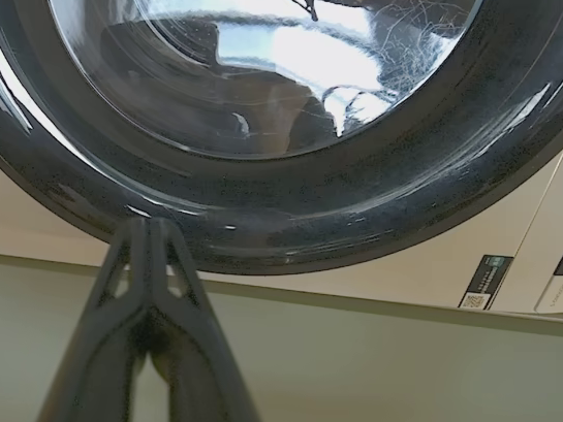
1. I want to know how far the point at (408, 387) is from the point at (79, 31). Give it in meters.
The distance is about 0.476 m.
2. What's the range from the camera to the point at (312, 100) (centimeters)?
40.3 cm.
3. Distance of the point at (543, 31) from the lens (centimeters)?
Its depth is about 35.7 cm.
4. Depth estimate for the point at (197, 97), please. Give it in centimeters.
Approximately 40.0 cm.
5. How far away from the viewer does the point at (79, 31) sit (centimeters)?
Roughly 36.6 cm from the viewpoint.
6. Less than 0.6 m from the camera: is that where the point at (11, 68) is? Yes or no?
yes
